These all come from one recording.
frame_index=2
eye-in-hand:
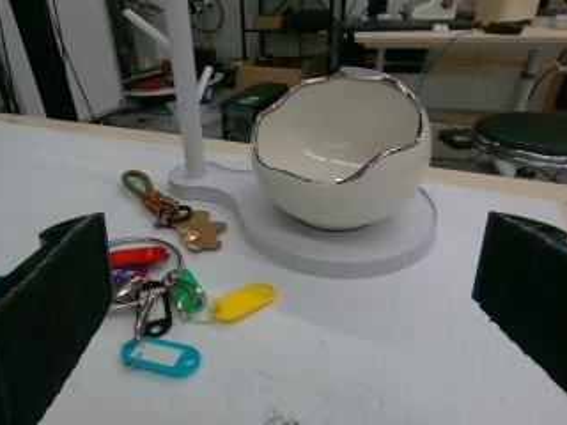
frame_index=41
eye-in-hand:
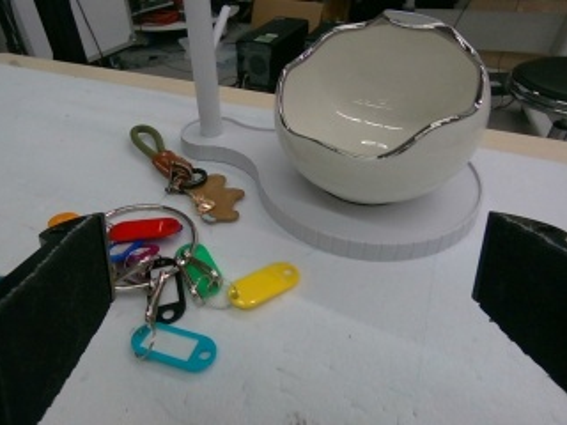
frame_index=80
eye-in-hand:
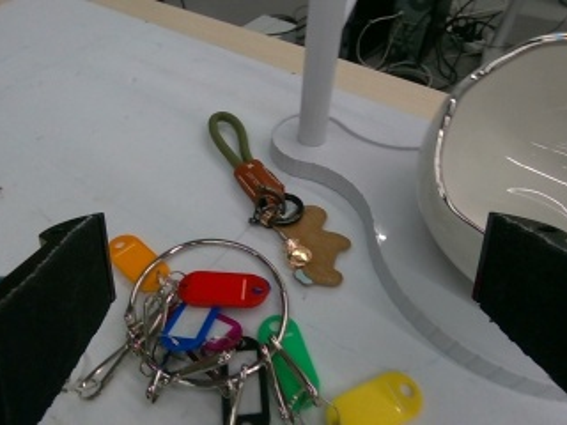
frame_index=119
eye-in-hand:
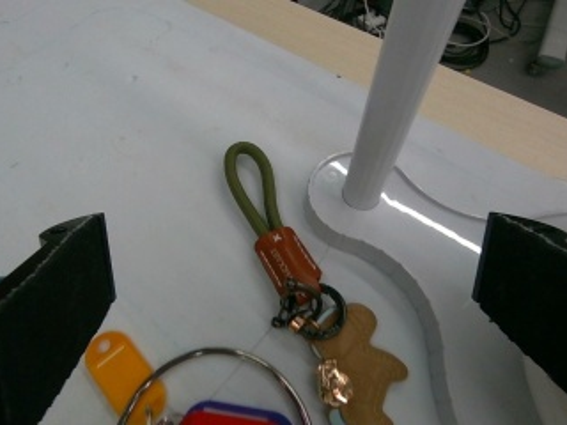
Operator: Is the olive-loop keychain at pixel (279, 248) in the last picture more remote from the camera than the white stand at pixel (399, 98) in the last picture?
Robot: yes
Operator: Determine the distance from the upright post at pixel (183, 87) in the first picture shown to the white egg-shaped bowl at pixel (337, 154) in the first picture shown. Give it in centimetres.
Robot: That's roughly 15.0 cm.
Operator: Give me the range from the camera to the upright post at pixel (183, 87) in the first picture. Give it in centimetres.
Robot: It's roughly 33.8 cm from the lens.
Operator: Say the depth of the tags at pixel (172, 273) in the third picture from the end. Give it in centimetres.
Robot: 23.0 cm.
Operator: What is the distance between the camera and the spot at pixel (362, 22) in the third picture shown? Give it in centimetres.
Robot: Maybe 146.7 cm.
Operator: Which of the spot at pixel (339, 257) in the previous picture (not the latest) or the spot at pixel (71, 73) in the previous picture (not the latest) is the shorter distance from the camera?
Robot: The spot at pixel (339, 257) in the previous picture (not the latest) is closer.
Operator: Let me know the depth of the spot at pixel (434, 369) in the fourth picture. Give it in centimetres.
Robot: Around 17.5 cm.
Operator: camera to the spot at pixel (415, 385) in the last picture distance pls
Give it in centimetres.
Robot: Estimated at 17.6 cm.
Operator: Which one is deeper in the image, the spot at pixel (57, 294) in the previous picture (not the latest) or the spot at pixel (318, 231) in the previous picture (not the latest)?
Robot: The farther one is the spot at pixel (318, 231) in the previous picture (not the latest).
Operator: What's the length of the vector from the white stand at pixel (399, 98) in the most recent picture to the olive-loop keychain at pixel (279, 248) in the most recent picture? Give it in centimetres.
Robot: It comes to 9.0 cm.
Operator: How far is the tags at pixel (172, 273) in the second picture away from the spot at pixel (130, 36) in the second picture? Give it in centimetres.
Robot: Straight line: 263.1 cm.
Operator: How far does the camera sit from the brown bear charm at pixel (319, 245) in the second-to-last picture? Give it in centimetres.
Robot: It's about 23.4 cm away.
